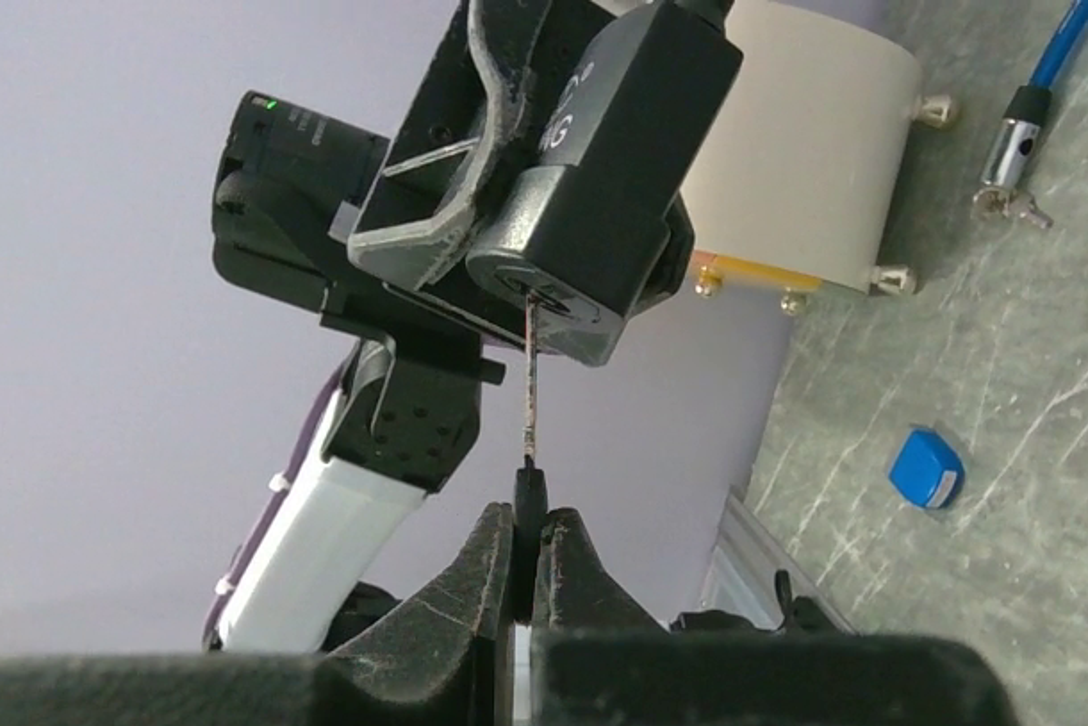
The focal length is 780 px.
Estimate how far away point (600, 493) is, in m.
0.83
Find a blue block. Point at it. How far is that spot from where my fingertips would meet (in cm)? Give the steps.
Where the fingertips would meet: at (540, 521), depth ≈ 14.9 cm
Blue block: at (926, 473), depth ≈ 51.7 cm
Ahead = object depth - fingertip depth = 51.7 - 14.9 = 36.8 cm
Right of the fingertips ≈ 24.5 cm
Down from the fingertips ≈ 1.4 cm
Distance = sqrt(ahead^2 + right^2 + down^2) = sqrt(36.8^2 + 24.5^2 + 1.4^2) = 44.2 cm
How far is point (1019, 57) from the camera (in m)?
0.51
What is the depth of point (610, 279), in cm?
12.5
